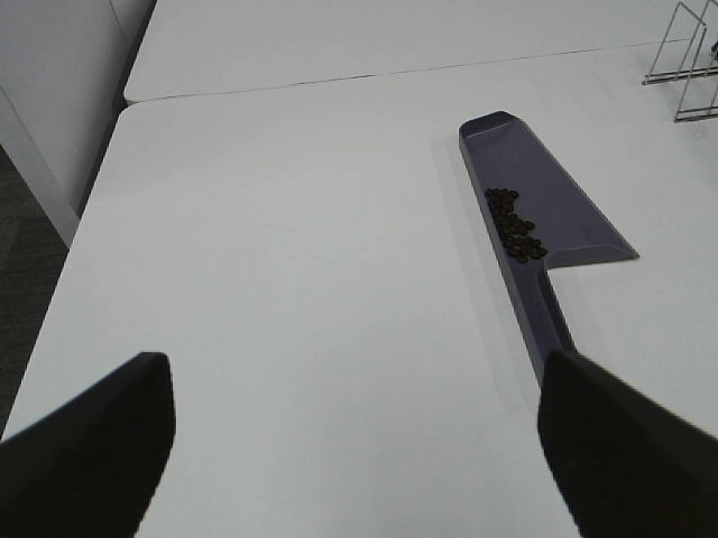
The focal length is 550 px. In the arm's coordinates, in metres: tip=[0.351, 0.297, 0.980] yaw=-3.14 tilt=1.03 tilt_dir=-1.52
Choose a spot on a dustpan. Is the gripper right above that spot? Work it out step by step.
Dustpan: pixel (549, 207)
Spot straight below the gripper: below the image
Gap right in the image ≈ 0.159 m
Gap up in the image ≈ 0.292 m
Image right, in the arm's axes = (cos(yaw), sin(yaw)) = (cos(-3.14), sin(-3.14)) = (-1.000, -0.002)
Image up, in the arm's axes = (-sin(yaw), cos(yaw)) = (0.002, -1.000)
Move = gap right · image right + gap up · image up = 0.159 · (-1.000, -0.002) + 0.292 · (0.002, -1.000) = (-0.158, -0.292) m
Target = tip + move = (0.351, 0.297) + (-0.158, -0.292) = (0.193, 0.005) m
Length of the move = √((-0.158)² + (-0.292)²) = 0.332 m
Lined up (within 0.02 m)? 0.332 ≥ 0.02, so no
